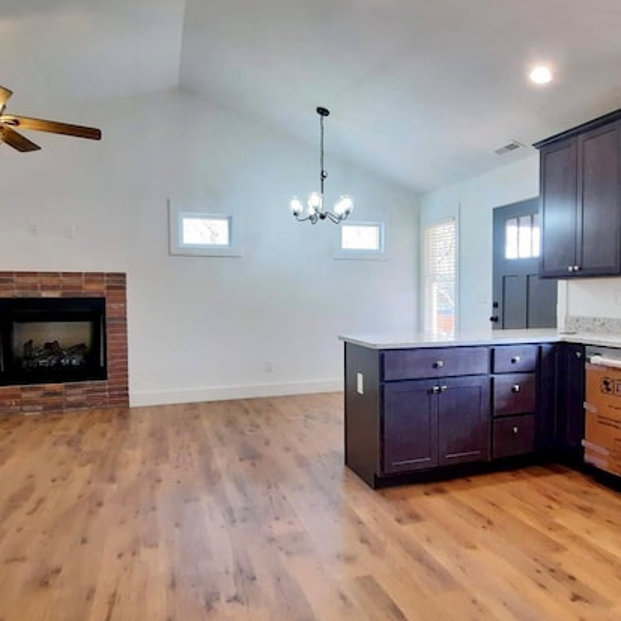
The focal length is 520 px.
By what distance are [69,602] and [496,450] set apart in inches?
101

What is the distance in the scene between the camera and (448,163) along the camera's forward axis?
220 inches

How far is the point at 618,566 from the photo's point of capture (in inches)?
87.9

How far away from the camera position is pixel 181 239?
6.16 meters

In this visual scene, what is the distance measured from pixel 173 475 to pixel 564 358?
286cm

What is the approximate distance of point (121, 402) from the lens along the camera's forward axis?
19.8ft

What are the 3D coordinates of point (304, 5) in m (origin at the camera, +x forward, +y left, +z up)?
(3.72, 0.02, 2.15)

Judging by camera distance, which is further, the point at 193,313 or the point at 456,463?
the point at 193,313

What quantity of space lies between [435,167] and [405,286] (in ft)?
5.59

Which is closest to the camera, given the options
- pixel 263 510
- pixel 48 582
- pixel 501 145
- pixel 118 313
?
pixel 48 582

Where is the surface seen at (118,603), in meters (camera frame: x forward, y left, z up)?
(2.24, 0.76, -1.19)

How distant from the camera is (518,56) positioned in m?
3.47

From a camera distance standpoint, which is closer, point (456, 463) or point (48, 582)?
point (48, 582)

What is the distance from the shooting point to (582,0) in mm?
2791

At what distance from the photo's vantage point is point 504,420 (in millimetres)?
3482

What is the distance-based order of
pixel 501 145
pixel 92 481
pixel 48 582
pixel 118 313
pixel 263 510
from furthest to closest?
pixel 118 313 → pixel 501 145 → pixel 92 481 → pixel 263 510 → pixel 48 582

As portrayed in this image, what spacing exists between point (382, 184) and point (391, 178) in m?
0.18

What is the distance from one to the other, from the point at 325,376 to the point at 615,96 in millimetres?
4382

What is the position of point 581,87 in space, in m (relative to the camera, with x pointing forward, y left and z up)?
(3.56, -1.95, 1.60)

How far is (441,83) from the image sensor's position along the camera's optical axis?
4130mm

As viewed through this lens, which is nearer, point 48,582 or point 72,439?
point 48,582

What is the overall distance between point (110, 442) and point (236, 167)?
333cm

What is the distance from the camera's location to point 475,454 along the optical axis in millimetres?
3430
